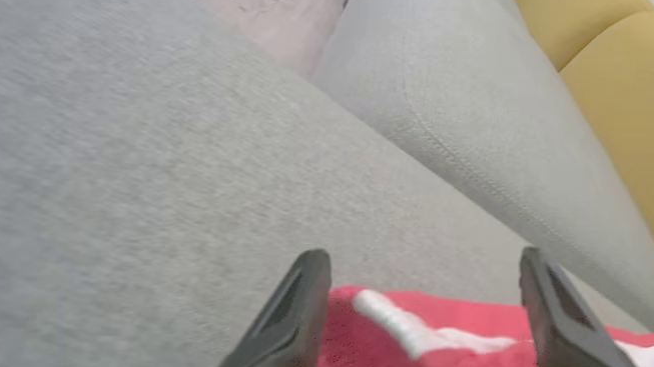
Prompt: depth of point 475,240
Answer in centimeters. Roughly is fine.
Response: 26 cm

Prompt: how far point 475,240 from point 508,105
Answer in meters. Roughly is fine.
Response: 0.38 m

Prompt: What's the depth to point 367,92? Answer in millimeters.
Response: 526 mm

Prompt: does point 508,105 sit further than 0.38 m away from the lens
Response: yes

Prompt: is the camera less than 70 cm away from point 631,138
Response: no

